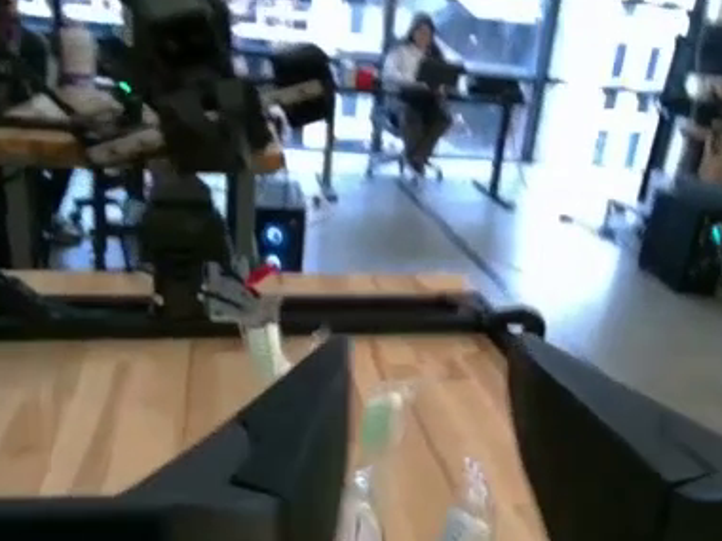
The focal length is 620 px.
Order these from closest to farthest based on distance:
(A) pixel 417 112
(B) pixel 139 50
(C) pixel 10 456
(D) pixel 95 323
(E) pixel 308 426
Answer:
(E) pixel 308 426, (B) pixel 139 50, (C) pixel 10 456, (D) pixel 95 323, (A) pixel 417 112

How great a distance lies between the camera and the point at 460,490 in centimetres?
49.8

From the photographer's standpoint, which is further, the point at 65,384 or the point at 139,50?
the point at 65,384

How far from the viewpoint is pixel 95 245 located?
282.9 cm

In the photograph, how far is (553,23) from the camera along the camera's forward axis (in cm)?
463.6

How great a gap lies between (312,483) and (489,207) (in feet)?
13.40

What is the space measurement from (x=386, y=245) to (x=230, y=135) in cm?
277.6

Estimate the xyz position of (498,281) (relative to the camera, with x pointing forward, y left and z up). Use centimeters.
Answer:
(294.0, -66.2, -5.3)

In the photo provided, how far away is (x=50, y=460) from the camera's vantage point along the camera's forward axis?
487 millimetres

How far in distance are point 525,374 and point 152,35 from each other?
1.292 feet

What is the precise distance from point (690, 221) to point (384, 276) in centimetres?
271.2

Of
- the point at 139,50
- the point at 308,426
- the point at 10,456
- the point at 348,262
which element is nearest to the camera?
the point at 308,426

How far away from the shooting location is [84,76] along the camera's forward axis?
2.18 m

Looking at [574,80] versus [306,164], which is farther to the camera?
[574,80]

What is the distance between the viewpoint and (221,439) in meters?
0.07

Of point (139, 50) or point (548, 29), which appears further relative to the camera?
point (548, 29)

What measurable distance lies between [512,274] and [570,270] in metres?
0.36

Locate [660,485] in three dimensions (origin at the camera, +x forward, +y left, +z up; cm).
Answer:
(6.0, -3.0, -2.1)

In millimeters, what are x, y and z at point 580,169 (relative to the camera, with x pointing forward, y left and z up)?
(5058, -1832, 841)

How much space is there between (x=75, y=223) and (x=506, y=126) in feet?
9.76

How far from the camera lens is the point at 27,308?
63.6 cm

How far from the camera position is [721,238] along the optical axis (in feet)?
9.91

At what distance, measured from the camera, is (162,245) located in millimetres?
645
